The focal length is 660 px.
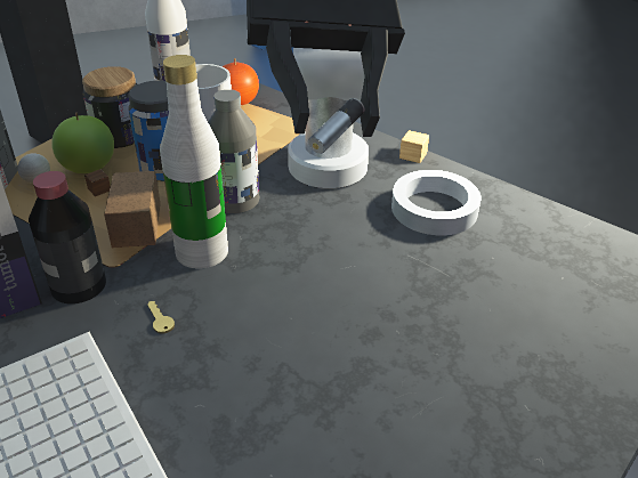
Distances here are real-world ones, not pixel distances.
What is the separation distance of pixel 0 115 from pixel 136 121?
18.2 centimetres

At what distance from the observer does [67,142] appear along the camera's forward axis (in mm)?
817

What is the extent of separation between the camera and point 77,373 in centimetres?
58.9

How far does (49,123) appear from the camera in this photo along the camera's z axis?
91.66 inches

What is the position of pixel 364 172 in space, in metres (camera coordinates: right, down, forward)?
(0.060, -0.087, 0.865)

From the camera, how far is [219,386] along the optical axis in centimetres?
59.9

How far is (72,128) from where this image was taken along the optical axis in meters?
0.82

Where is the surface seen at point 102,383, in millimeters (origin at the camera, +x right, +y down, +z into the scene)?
(-192, 128, 577)

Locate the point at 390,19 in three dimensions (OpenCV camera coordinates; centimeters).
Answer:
(5.6, -17.1, 51.2)

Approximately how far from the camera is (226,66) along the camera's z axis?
38.98 inches

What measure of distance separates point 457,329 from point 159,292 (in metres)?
0.31

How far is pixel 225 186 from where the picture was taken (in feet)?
2.55

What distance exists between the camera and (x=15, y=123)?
101.40 inches

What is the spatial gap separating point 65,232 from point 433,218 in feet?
1.32

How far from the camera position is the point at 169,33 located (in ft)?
3.12

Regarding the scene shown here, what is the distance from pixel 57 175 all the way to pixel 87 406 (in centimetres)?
22.1
